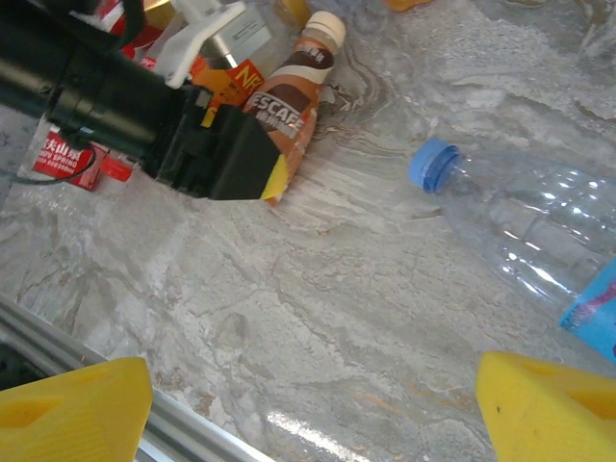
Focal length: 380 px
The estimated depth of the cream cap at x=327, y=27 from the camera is 32.1 cm.
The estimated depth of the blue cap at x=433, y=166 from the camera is 22.2 cm.
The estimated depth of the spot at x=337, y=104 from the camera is 32.5 cm.
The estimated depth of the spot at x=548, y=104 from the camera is 24.4 cm.
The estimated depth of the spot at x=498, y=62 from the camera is 26.8 cm.
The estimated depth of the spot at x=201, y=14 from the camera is 24.3 cm.
